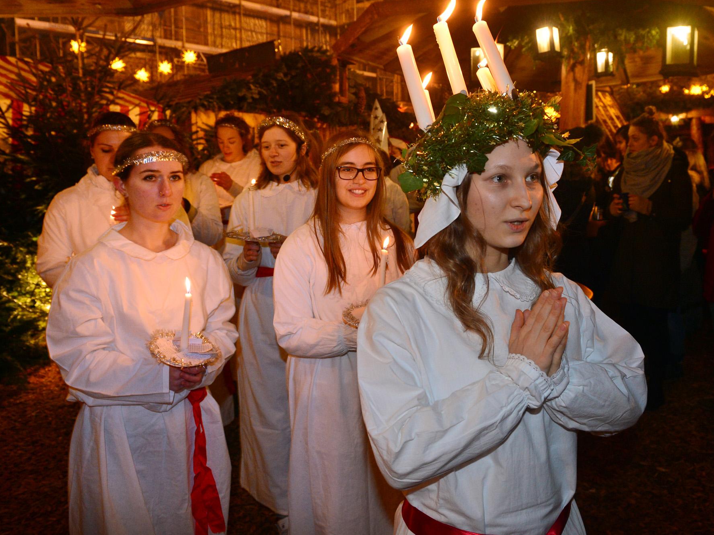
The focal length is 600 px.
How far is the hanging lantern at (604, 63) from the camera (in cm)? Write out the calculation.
Endpoints: (604, 48), (604, 75)
True span ≈ 35.4 cm
Apparent span = 75 - 48 = 27 px
Depth = focal length · true span / apparent span = 600 · 35.4 / 27 = 786.7 cm
